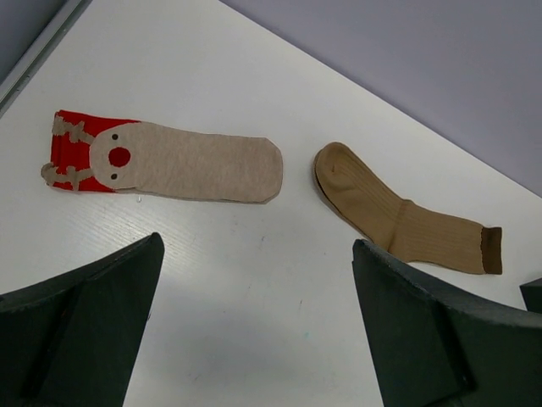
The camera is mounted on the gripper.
- What is the lateral distance, with direction, from the gripper tips to the flat beige red-toed sock at (x=195, y=166) (mm)? A rough figure will do. Digits only. Positive means right.
= -80
- Sideways adjustment for the brown ribbed sock at (x=381, y=217) (mm)? A rough figure will do. Digits only. Count right as positive.
= 148
